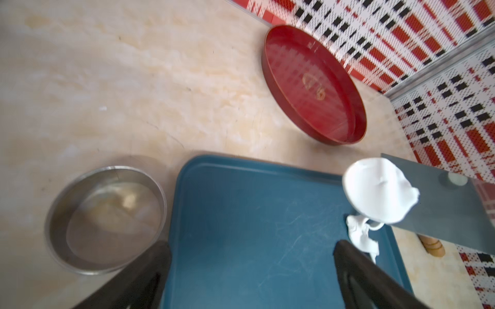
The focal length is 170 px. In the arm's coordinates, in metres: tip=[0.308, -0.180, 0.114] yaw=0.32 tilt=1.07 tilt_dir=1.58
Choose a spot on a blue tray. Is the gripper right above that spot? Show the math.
Blue tray: pixel (258, 226)
Going straight down, the gripper lands at: (203, 254)
Gap right in the picture ≈ 0.062 m
Gap up in the picture ≈ 0.027 m
Picture right, in the arm's axes = (cos(yaw), sin(yaw)) = (cos(0.32), sin(0.32)) = (0.949, 0.315)
Picture up, in the arm's axes = (-sin(yaw), cos(yaw)) = (-0.315, 0.949)
Move = gap right × picture right + gap up × picture up = 0.062 × (0.949, 0.315) + 0.027 × (-0.315, 0.949) = (0.050, 0.045) m
New position = tip + move = (0.308, -0.180) + (0.050, 0.045) = (0.358, -0.135) m
Distance to move = √(0.050² + 0.045²) = 0.067 m
Lined up (within 0.02 m)? 0.067 ≥ 0.02, so no
